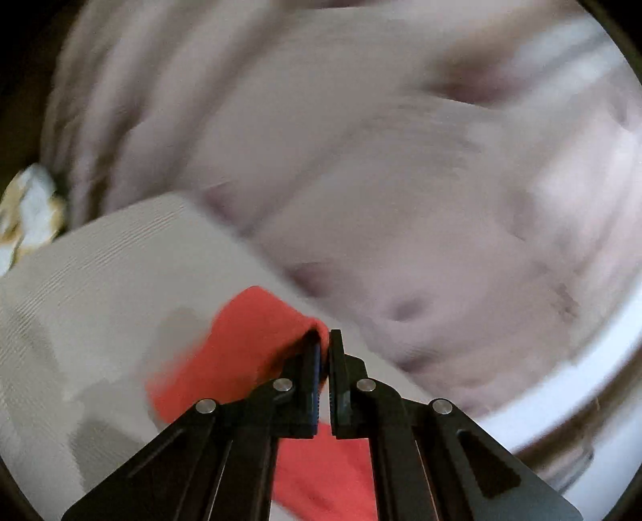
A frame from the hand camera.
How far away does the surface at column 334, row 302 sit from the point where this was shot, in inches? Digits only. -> 14.5
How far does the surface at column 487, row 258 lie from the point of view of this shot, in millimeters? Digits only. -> 301
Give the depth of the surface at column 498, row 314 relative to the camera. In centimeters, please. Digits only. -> 32.2
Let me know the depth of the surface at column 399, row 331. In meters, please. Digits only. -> 0.389
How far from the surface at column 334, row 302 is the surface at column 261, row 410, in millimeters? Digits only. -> 308
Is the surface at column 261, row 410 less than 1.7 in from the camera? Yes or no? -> No
